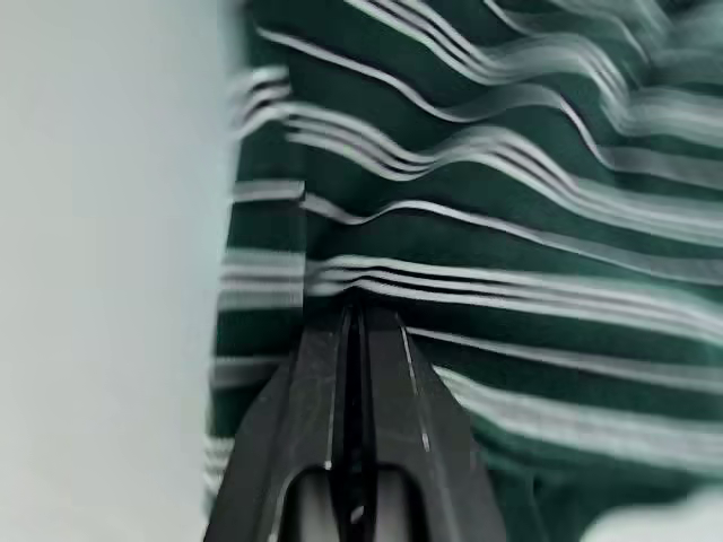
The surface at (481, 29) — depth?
103 mm

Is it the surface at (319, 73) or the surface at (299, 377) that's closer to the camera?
the surface at (299, 377)

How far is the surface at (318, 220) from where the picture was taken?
92 mm

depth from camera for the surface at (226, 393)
84 mm

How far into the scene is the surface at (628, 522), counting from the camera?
105 mm

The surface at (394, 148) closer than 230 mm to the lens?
yes

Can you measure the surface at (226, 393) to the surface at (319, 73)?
87 mm

